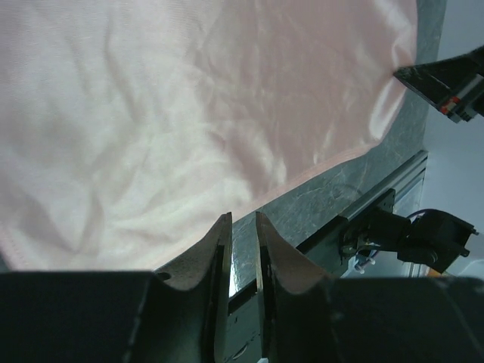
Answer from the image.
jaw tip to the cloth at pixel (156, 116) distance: 11 cm.
